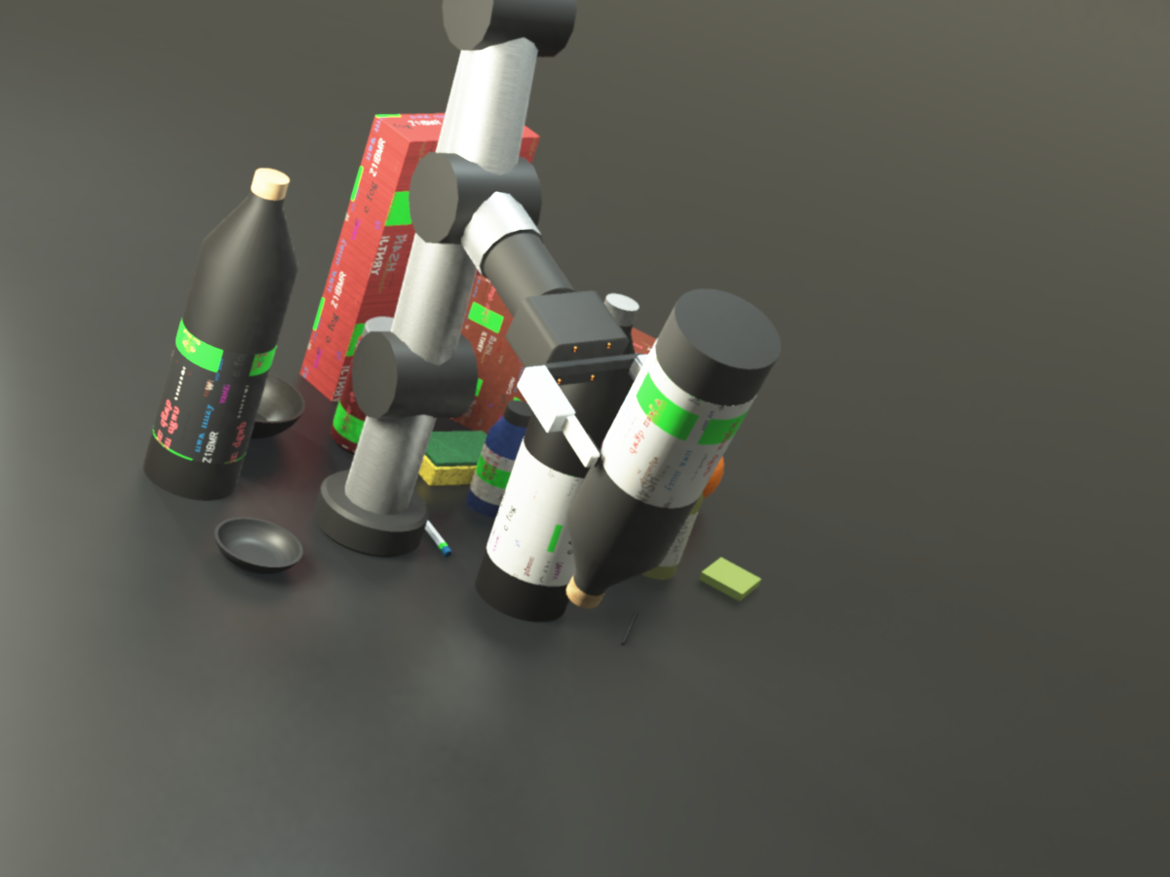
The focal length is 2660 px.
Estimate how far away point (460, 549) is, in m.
2.504
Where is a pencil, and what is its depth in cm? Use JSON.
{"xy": [438, 540], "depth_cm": 249.1}
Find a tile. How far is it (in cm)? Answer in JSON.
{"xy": [729, 579], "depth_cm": 259.6}
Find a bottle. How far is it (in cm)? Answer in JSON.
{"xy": [224, 347], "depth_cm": 236.2}
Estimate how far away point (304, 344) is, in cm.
278.1
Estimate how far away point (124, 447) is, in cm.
247.7
